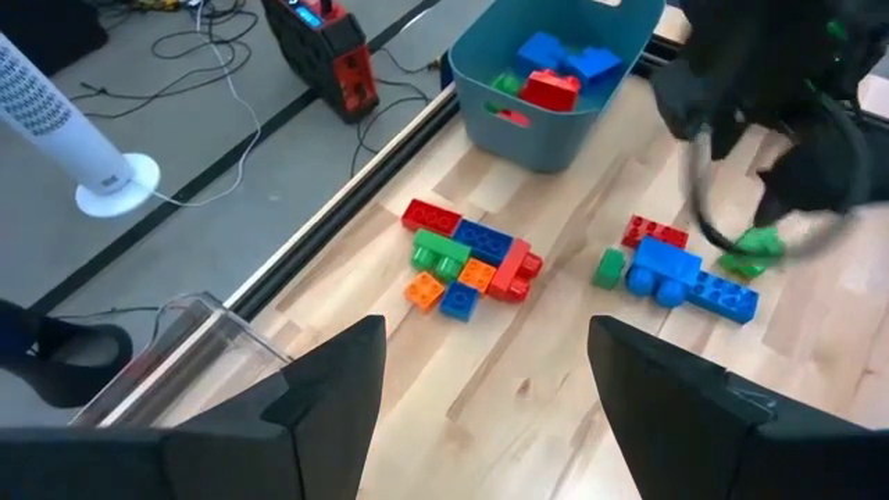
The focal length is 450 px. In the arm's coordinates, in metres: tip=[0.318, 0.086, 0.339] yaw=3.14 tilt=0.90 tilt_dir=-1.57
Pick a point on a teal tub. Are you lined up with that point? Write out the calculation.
Teal tub: at (557, 132)
Going straight down, the gripper lands at: (467, 478)
Offset right in the picture ≈ 0.106 m
Offset up in the picture ≈ 0.330 m
Picture right, in the arm's axes = (cos(yaw), sin(yaw)) = (cos(3.14), sin(3.14)) = (-1.000, 0.002)
Picture up, in the arm's axes = (-sin(yaw), cos(yaw)) = (-0.002, -1.000)
Move = offset right * picture right + offset up * picture up = 0.106 * (-1.000, 0.002) + 0.330 * (-0.002, -1.000) = (-0.107, -0.330) m
Goal = tip + move = (0.318, 0.086) + (-0.107, -0.330) = (0.211, -0.244) m
Length of the move = sqrt((-0.107)^2 + (-0.330)^2) = 0.347 m
Lined up (within 0.02 m)? 0.347 >= 0.02, so no
